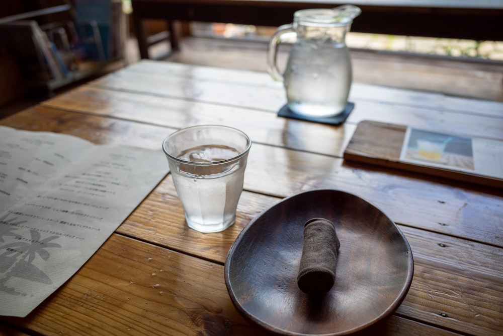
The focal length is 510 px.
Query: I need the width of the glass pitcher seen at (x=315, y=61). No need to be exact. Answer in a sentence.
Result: The span of the glass pitcher seen at (x=315, y=61) from edge to edge is 16 cm.
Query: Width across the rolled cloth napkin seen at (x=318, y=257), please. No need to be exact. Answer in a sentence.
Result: A grasp on the rolled cloth napkin seen at (x=318, y=257) requires a jaw opening of about 3 cm.
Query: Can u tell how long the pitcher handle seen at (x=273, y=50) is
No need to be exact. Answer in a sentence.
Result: Tip to tip, the pitcher handle seen at (x=273, y=50) measures about 8 cm.
